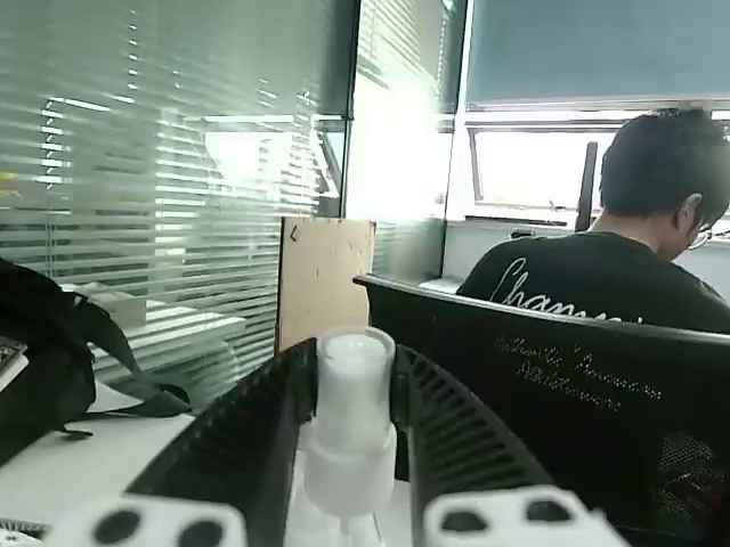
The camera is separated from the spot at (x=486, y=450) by 4 in.
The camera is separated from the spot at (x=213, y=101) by 43 in.
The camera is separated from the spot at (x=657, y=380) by 20 in.
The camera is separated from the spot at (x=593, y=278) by 30 in.
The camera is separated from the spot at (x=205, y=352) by 44 in.
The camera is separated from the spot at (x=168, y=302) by 41 in.
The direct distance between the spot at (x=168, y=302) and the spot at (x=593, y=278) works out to 31 in.
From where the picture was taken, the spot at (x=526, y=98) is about 80 in away.
